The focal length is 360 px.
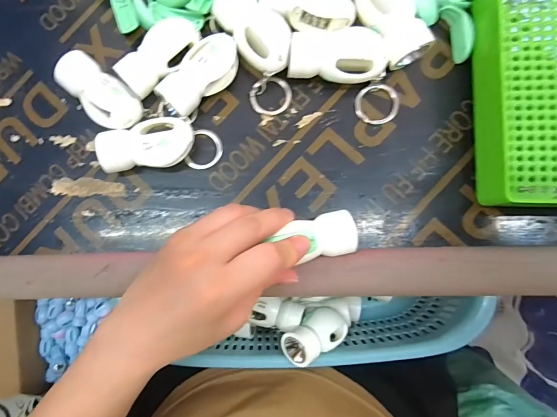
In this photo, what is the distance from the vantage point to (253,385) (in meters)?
0.323

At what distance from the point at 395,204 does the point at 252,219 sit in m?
0.115

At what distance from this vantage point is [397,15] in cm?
26.6

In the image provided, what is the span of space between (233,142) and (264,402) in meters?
0.222

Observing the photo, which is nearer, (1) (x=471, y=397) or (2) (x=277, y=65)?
(2) (x=277, y=65)

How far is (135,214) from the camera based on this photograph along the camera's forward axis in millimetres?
264

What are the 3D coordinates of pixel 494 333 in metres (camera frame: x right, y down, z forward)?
(0.407, 0.241, 0.762)

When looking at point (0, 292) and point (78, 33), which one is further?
point (78, 33)

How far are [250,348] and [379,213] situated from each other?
0.178 metres

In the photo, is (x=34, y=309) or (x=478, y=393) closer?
(x=478, y=393)

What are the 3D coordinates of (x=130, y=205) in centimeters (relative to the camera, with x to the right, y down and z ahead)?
(-11.5, -0.2, 26.5)

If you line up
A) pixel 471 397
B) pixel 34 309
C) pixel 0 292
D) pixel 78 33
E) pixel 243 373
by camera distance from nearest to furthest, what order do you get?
pixel 0 292, pixel 78 33, pixel 243 373, pixel 471 397, pixel 34 309

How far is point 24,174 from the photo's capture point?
0.262m

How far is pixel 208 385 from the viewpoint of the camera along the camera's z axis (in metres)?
0.333

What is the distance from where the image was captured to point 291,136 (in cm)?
27.8

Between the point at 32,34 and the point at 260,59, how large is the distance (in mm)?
191

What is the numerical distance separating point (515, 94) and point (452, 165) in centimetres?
5.9

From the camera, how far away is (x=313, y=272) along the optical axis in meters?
0.256

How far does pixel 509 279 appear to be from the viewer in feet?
0.887

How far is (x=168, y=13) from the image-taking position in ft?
0.892

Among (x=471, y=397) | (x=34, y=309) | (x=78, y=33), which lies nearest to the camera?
(x=78, y=33)

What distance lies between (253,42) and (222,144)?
7.4 cm

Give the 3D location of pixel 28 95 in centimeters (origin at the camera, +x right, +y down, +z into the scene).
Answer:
(-20.2, -9.2, 26.7)
